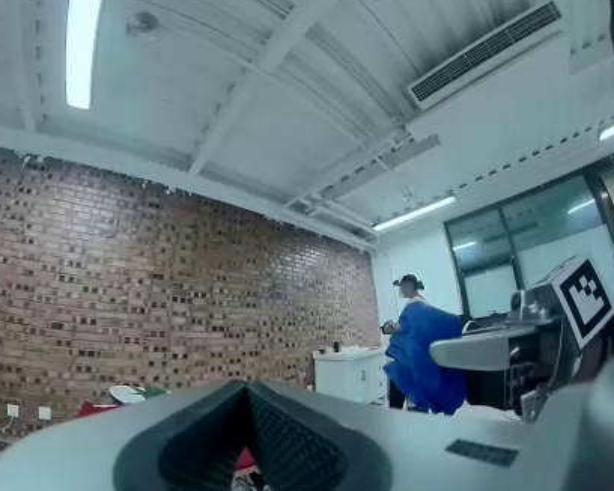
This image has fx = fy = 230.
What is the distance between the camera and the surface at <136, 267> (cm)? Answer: 175.1 centimetres
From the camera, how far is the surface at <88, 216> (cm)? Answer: 152.0 centimetres
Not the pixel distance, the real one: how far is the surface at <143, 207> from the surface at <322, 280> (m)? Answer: 2.864 metres
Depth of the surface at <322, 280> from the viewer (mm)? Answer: 3825 millimetres
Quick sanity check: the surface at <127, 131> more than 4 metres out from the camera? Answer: no
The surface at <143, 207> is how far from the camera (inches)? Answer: 78.3 inches
